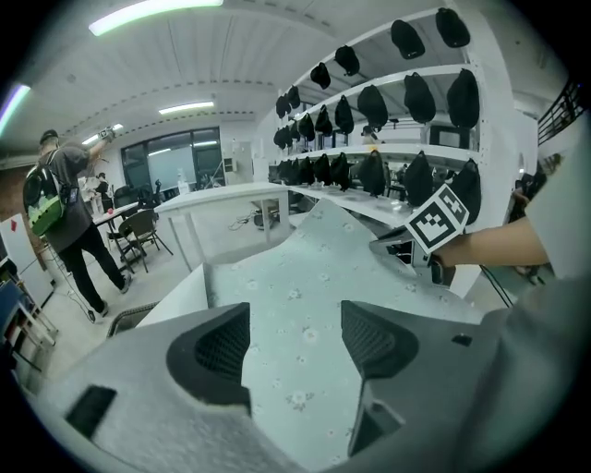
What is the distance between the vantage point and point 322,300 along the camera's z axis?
0.232 metres

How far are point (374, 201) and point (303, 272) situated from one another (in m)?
1.019

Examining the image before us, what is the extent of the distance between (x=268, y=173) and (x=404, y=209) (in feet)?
14.451

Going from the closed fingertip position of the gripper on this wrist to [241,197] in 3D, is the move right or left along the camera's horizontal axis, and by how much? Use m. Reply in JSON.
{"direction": "left", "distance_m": 0.325}

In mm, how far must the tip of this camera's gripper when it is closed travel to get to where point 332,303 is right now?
144

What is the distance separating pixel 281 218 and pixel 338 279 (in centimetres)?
77.4

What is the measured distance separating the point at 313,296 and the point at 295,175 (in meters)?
1.441

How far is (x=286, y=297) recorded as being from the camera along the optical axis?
240 mm

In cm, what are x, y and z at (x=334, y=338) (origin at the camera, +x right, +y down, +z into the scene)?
(5.6, 14.8, 17.0)

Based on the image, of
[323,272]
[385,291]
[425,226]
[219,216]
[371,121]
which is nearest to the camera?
[425,226]

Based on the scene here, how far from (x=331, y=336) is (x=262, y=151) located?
16.805 ft

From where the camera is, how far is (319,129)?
3.148ft

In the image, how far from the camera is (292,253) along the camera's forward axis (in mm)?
353

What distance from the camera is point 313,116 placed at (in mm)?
1048

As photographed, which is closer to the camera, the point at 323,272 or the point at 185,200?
the point at 323,272

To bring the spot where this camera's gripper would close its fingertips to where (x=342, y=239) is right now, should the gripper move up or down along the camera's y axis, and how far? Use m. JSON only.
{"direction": "up", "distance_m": 0.044}

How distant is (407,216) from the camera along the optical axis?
739 mm

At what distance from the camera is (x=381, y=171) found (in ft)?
2.198

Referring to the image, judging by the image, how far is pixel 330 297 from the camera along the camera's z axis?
0.236m

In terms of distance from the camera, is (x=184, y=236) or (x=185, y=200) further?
(x=184, y=236)

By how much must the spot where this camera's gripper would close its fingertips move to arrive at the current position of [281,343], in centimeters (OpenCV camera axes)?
(-2.8, 9.8, 5.8)

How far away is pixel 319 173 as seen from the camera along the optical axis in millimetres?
1061

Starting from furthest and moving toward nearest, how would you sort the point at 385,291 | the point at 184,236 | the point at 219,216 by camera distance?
1. the point at 219,216
2. the point at 184,236
3. the point at 385,291

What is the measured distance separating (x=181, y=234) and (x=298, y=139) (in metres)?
2.469

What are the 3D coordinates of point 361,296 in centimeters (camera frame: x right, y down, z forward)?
(12.2, 11.2, 23.2)

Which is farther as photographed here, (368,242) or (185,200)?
(185,200)

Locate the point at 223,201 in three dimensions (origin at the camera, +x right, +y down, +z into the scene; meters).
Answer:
(-0.411, -0.196, 0.738)
